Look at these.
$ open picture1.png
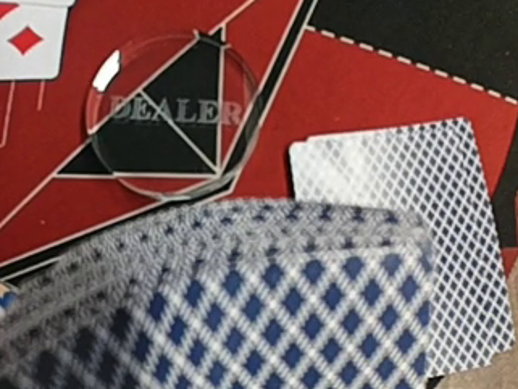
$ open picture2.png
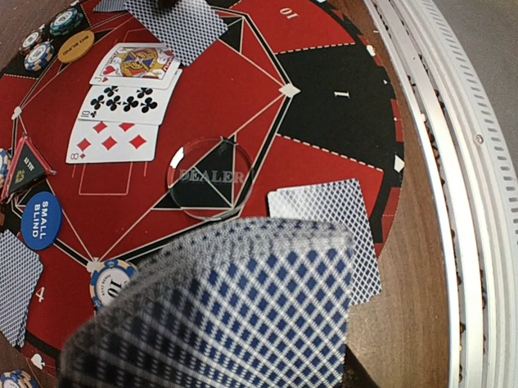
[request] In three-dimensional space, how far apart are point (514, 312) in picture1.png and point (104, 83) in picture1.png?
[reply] 16.9 cm
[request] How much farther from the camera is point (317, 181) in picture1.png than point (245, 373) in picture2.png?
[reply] 12.7 cm
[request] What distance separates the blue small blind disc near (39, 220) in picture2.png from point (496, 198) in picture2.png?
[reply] 40.8 cm
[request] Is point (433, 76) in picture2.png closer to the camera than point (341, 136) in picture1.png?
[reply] no
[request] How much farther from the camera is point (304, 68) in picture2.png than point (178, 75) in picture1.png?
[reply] 3.9 cm
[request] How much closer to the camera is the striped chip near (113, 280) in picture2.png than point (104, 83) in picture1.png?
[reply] 2.8 cm
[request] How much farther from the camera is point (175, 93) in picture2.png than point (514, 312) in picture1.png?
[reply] 3.7 cm
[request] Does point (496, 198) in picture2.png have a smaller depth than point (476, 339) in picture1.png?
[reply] no
